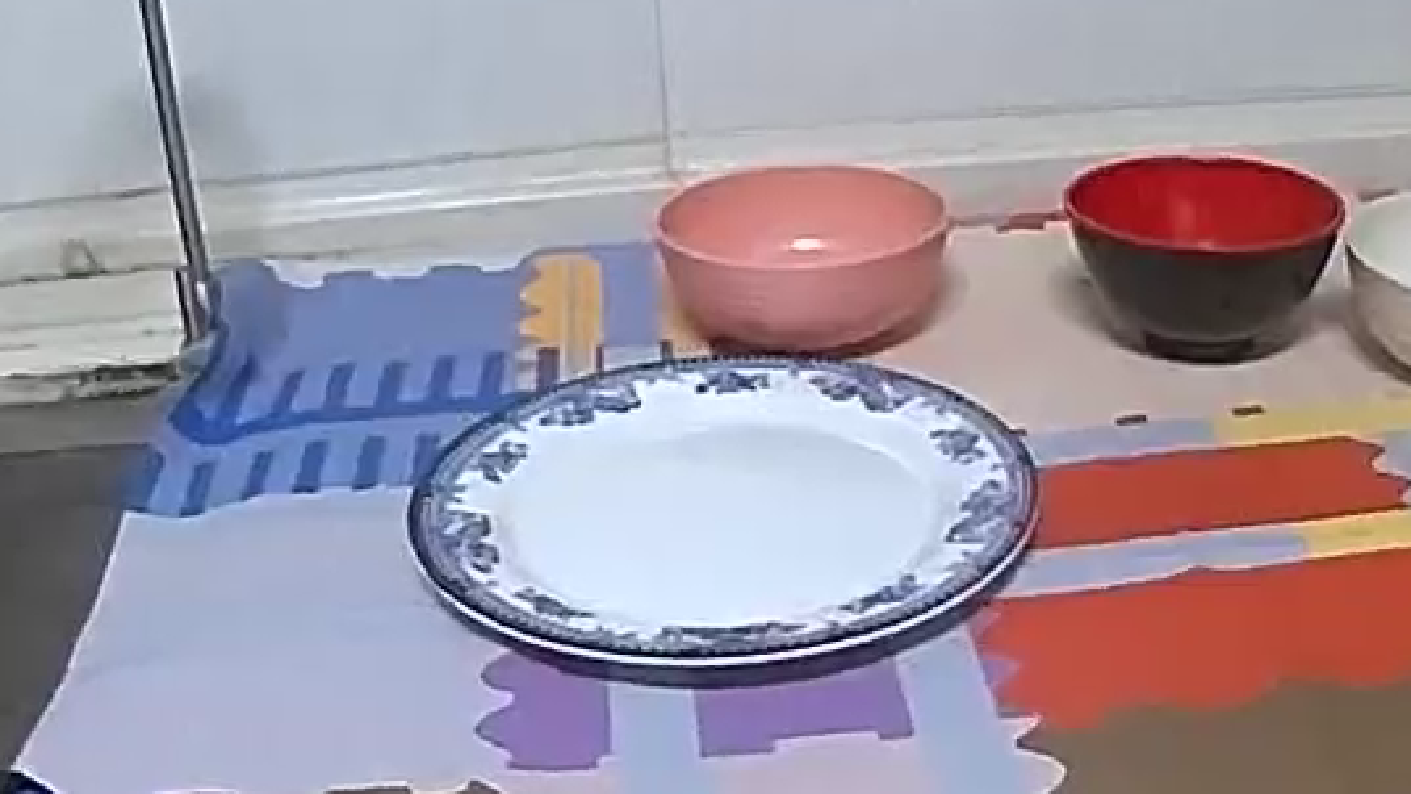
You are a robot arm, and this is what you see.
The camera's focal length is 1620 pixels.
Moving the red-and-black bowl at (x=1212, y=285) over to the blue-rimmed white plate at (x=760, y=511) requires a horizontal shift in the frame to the left.
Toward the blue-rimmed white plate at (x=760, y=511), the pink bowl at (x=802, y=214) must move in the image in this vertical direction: down.
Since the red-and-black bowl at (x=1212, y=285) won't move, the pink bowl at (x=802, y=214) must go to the right in the image to meet it.
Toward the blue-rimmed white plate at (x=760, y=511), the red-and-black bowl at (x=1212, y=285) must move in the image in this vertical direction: down.
